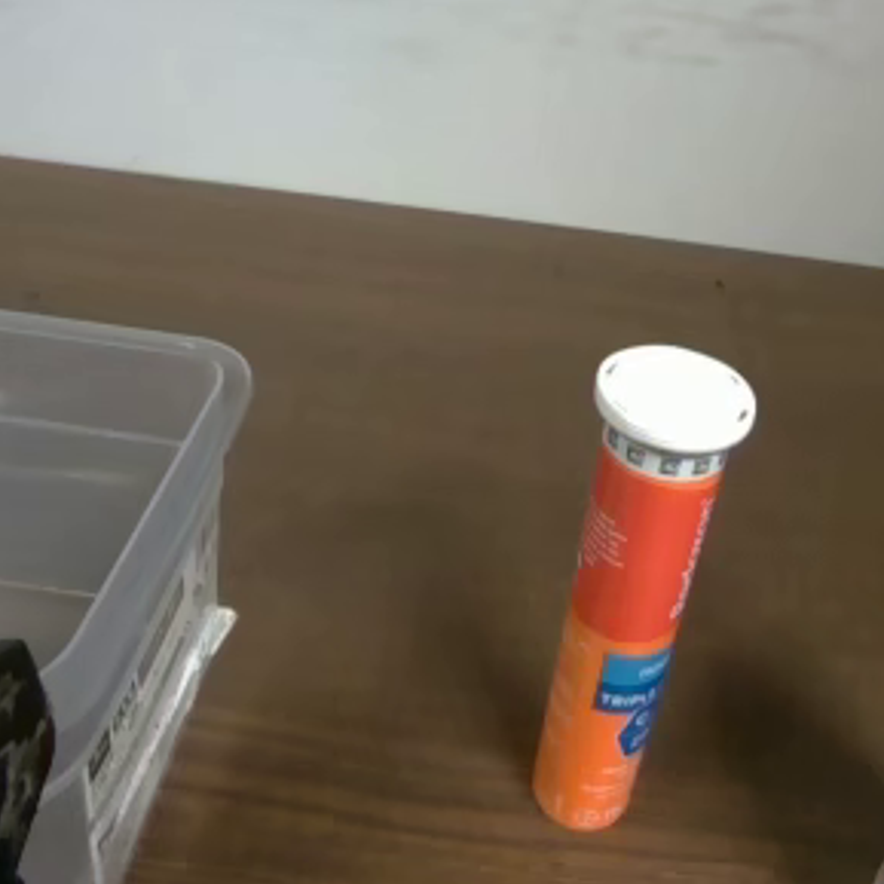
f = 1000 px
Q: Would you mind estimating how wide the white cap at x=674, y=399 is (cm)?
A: About 3.4 cm across.
